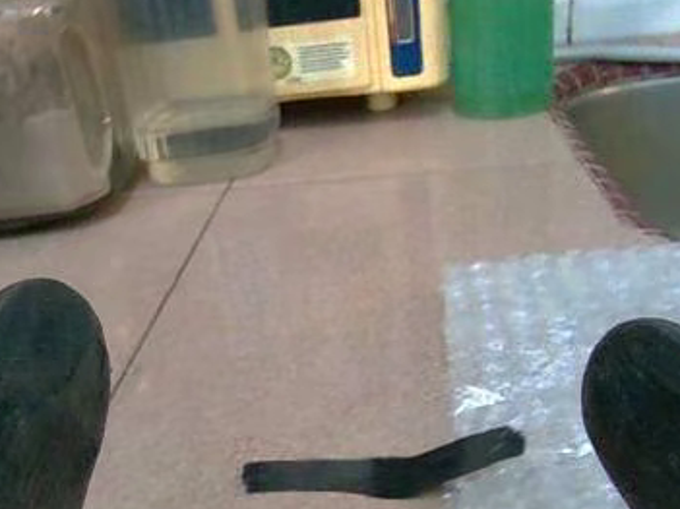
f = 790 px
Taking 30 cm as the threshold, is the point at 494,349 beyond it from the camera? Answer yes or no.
no
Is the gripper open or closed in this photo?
The gripper is open, with its two dark fingers set wide apart.
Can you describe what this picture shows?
Two dark gripper fingers frame a pinkish tiled counter holding a bent black strip and a piece of bubble wrap, with clear containers, a cream-coloured appliance, a green container and a rounded basin edge behind.
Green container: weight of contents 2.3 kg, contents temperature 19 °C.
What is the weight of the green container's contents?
2.3 kg
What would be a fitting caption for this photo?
A robot gripper reaches toward a black strip on a tiled counter.
